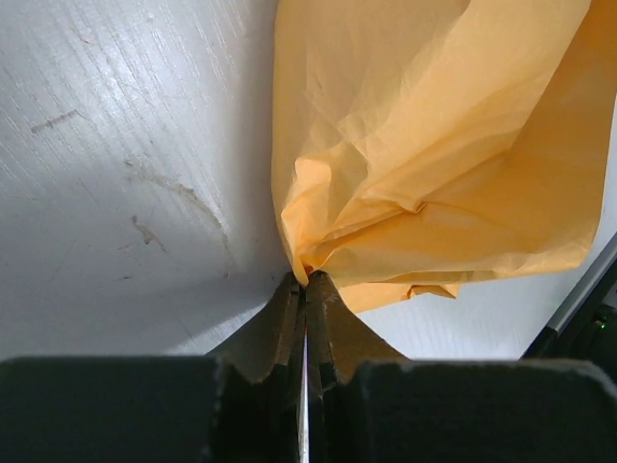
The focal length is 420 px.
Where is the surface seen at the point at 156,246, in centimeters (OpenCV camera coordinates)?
(-4.2, 0.4, 11.7)

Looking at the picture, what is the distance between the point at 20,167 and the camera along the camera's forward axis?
0.306ft

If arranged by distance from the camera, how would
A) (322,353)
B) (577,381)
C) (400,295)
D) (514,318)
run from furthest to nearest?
(514,318) → (400,295) → (322,353) → (577,381)

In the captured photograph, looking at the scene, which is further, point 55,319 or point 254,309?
point 254,309

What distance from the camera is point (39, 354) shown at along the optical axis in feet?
0.34

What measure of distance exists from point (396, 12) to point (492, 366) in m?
0.10

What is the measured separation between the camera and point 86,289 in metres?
0.11

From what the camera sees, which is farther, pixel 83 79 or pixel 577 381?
pixel 83 79

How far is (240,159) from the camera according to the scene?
126 mm

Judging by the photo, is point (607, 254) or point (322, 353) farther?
point (607, 254)

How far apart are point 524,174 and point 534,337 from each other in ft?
0.64

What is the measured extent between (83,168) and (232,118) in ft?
0.14

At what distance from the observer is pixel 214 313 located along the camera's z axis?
0.13 meters

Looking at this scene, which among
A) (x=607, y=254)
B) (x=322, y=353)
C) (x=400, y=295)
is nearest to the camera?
(x=322, y=353)

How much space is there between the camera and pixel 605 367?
12.77 inches

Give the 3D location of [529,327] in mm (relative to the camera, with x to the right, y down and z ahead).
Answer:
(156, 68, 294)

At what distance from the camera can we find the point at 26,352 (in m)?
0.10

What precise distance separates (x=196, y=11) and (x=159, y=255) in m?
0.07

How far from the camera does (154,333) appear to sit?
0.12 metres

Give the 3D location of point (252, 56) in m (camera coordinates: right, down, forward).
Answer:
(-0.016, -0.049, 0.119)

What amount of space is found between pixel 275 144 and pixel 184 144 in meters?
0.03

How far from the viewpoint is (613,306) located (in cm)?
36.9

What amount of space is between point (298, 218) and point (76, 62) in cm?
6.7
